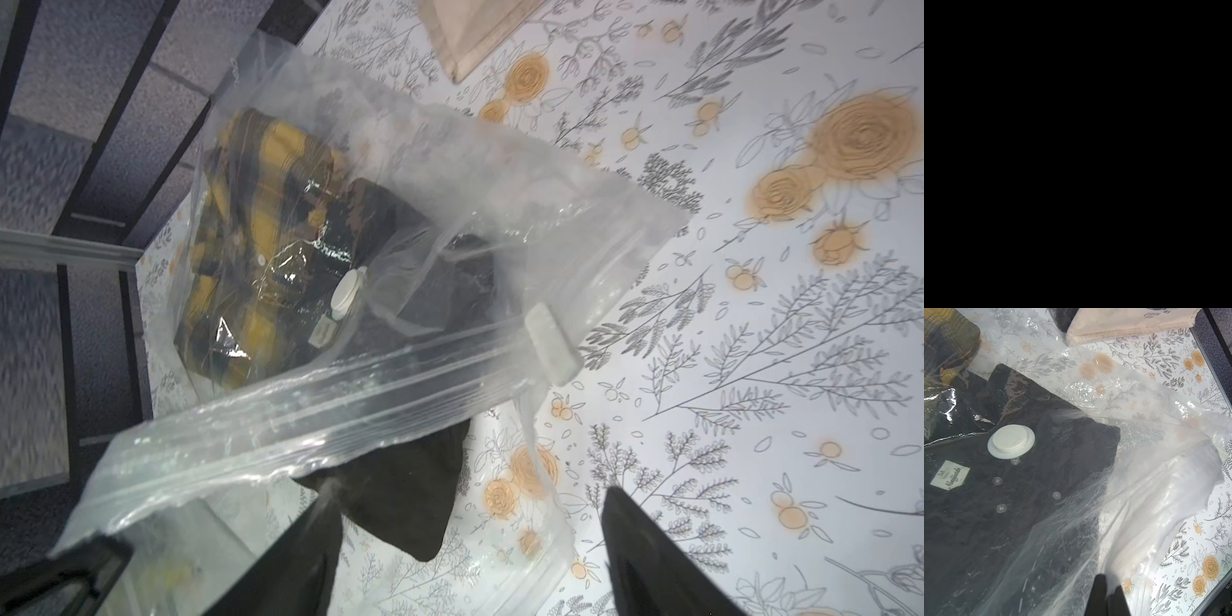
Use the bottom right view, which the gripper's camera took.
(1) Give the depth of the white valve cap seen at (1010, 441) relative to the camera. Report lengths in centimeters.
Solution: 28 centimeters
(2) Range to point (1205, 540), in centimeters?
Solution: 35 centimeters
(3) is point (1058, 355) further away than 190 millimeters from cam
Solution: Yes
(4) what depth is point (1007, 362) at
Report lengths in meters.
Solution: 0.33 meters
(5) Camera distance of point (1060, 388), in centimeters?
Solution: 35 centimeters
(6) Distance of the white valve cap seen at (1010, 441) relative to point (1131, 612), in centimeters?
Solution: 27 centimeters
